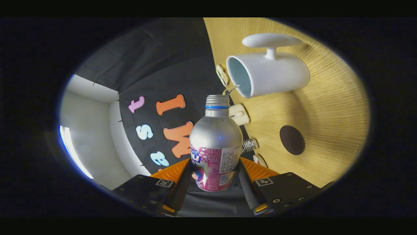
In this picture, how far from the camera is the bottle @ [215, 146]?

101 millimeters

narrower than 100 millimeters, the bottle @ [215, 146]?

Yes

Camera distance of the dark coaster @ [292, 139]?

190 millimeters

